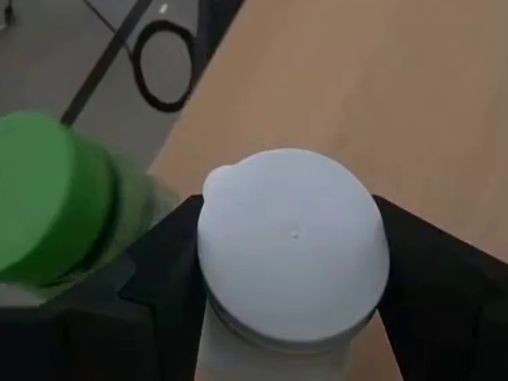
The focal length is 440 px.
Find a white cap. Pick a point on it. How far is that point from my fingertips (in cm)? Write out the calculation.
Where the fingertips would meet: at (288, 217), depth ≈ 11.0 cm
White cap: at (292, 249), depth ≈ 8.4 cm
Ahead = object depth - fingertip depth = 8.4 - 11.0 = -2.6 cm
Right of the fingertips ≈ -0.2 cm
Down from the fingertips ≈ 0.2 cm
Straight-line distance = sqrt(ahead^2 + right^2 + down^2) = sqrt((-2.6)^2 + (-0.2)^2 + 0.2^2) = 2.6 cm
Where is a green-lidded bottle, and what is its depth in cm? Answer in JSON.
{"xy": [15, 199], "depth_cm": 10.2}
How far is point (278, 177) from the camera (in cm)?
9.3
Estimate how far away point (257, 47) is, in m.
0.22
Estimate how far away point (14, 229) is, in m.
0.10
